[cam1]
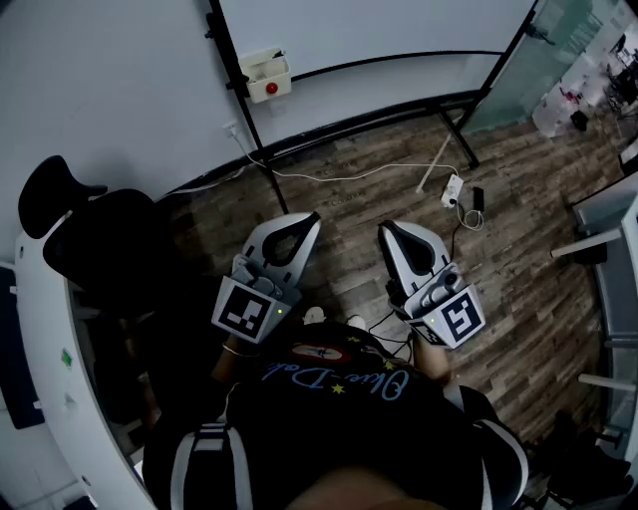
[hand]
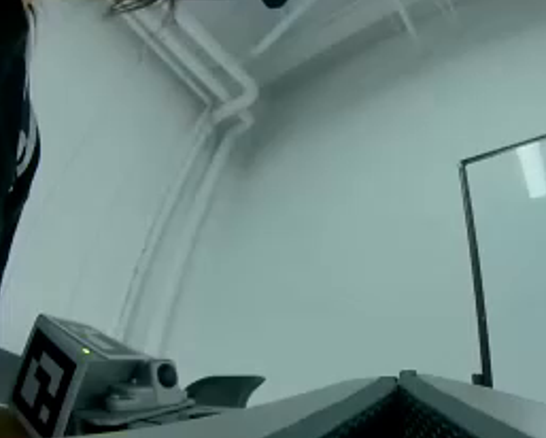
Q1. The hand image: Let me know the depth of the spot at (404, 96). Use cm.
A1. 156

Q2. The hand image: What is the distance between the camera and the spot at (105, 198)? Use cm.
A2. 165

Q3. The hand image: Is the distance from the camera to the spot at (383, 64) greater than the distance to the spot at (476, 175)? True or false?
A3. true

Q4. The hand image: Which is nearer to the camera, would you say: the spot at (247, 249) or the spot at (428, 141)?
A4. spot at (428, 141)

